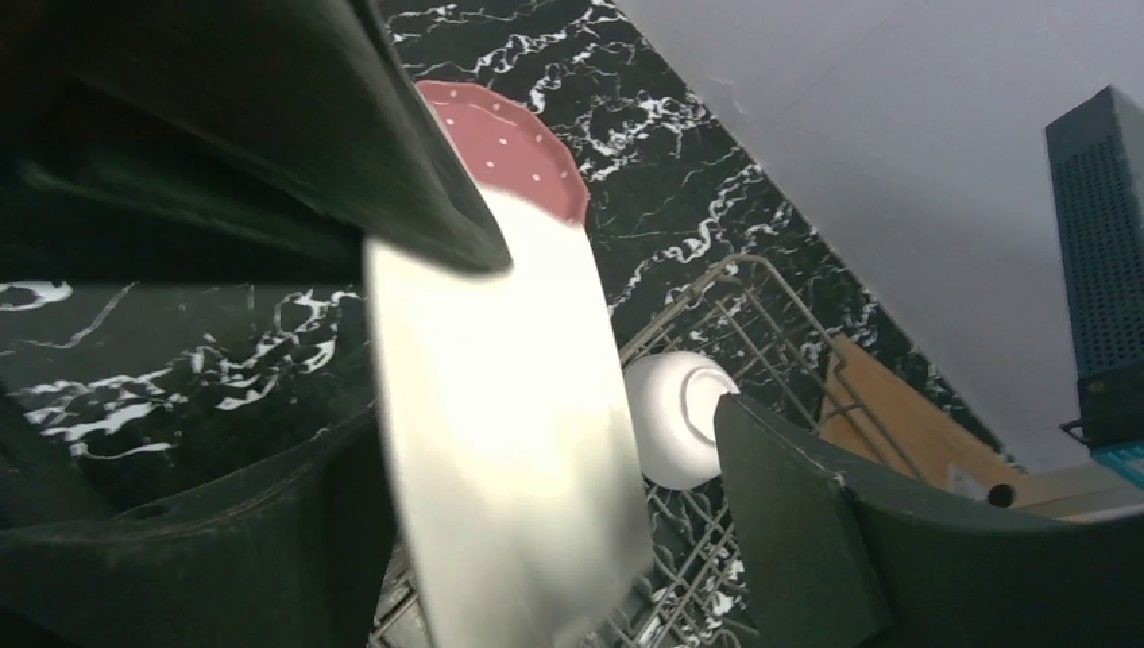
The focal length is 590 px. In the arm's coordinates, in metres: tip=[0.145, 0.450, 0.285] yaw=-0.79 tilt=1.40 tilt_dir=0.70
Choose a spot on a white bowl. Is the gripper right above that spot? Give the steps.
White bowl: pixel (677, 384)
Going straight down, the gripper lands at: (565, 404)
Gap right in the image ≈ 0.186 m
Gap up in the image ≈ 0.121 m
Image right, in the arm's axes = (cos(yaw), sin(yaw)) = (cos(-0.79), sin(-0.79)) = (0.704, -0.710)
Image up, in the arm's axes = (-sin(yaw), cos(yaw)) = (0.710, 0.704)
Move = gap right * image right + gap up * image up = 0.186 * (0.704, -0.710) + 0.121 * (0.710, 0.704) = (0.217, -0.047) m
Goal = tip + move = (0.145, 0.450) + (0.217, -0.047) = (0.362, 0.403) m
Distance to move = sqrt(0.217^2 + (-0.047)^2) = 0.222 m
Lined up (within 0.02 m)? 0.222 >= 0.02, so no
